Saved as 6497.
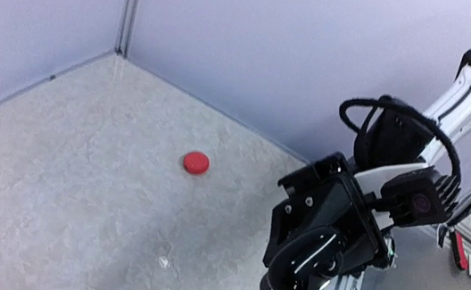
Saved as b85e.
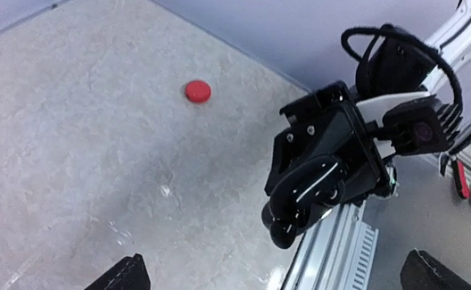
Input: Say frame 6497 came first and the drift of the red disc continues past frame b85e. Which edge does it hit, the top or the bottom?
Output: the top
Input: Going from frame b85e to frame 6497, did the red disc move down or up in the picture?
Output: down
